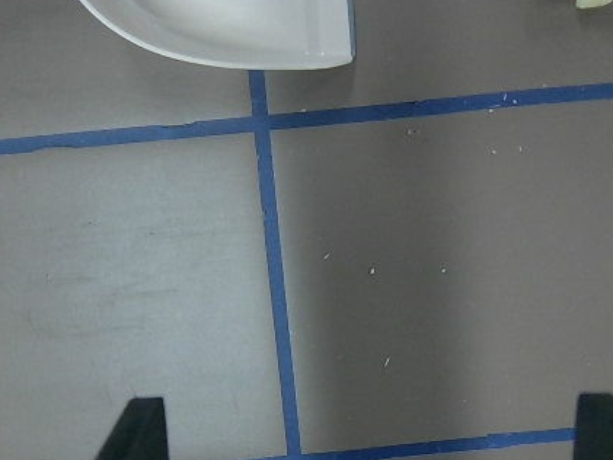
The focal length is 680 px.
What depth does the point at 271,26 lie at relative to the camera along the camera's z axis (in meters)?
0.419

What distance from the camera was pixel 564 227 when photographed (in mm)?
449

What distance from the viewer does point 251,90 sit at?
430 millimetres

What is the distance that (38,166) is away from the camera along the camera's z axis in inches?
17.29

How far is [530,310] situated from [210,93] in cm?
25.8

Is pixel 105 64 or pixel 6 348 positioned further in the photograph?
pixel 6 348

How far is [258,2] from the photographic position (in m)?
0.416

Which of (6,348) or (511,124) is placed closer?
(511,124)

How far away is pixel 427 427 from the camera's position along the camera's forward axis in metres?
0.479

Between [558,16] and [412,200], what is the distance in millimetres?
145

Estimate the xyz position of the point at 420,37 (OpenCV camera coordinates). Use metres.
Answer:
(0.071, -0.120, 0.423)

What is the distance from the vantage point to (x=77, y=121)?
433mm

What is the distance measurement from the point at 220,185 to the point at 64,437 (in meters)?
0.211

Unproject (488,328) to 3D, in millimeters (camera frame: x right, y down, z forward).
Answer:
(125, 67, 463)

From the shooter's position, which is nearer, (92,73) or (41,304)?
(92,73)

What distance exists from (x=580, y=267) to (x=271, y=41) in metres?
0.252

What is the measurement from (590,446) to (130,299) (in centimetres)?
36.9

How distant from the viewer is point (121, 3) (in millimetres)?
409

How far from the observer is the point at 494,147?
0.438 meters

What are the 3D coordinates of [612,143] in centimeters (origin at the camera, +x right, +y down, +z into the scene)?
(19.8, -5.6, 43.7)

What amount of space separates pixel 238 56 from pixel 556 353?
29.2cm
